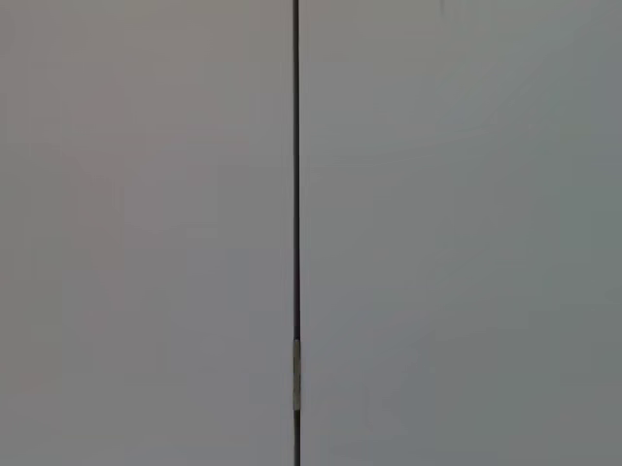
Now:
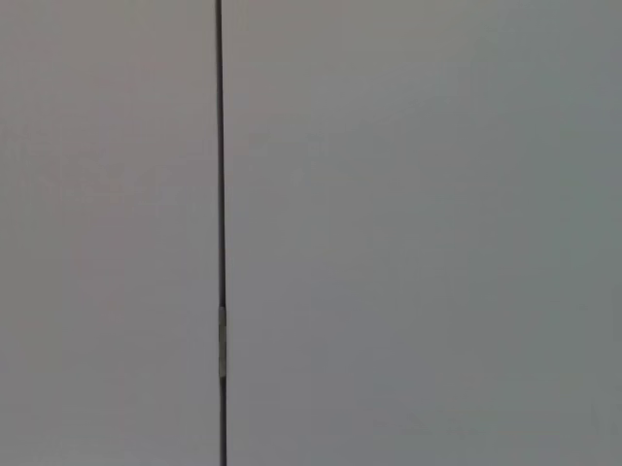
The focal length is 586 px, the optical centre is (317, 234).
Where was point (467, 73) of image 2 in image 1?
[546, 106]
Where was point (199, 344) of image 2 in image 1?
[274, 376]
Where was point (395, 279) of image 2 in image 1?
[471, 314]
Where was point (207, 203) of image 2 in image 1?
[282, 237]
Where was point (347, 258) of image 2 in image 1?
[422, 293]
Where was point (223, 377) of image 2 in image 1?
[297, 410]
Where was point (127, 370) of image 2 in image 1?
[203, 401]
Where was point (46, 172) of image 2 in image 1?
[129, 207]
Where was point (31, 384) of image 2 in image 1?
[111, 414]
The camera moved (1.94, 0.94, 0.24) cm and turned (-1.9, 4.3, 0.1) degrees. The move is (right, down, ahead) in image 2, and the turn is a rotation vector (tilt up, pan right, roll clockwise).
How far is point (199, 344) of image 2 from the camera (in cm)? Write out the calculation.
In image 1: (274, 376)
Lens distortion: small
With the camera's turn undone = (274, 376) rotated by (1.9, -4.3, -0.1) degrees = (230, 357)
Disparity in x = 230 - 199 = 31 px
Pixels from centre = 230 - 317 = -87 px
Depth = (focal length × move right - pixels from centre × move ahead) / disparity = (586 × 1.94 - (-87) × 0.24) / 31 = (1136.84 - (-20.88)) / 31 = 1157.72 / 31 = 37.3 cm
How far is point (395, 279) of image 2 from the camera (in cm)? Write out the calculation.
In image 1: (471, 314)
Lens distortion: small
With the camera's turn undone = (471, 314) rotated by (1.9, -4.3, -0.1) degrees = (424, 293)
Disparity in x = 424 - 395 = 29 px
Pixels from centre = 424 - 317 = 107 px
Depth = (focal length × move right - pixels from centre × move ahead) / disparity = (586 × 1.94 - 107 × 0.24) / 29 = (1136.84 - 25.68) / 29 = 1111.16 / 29 = 38.3 cm
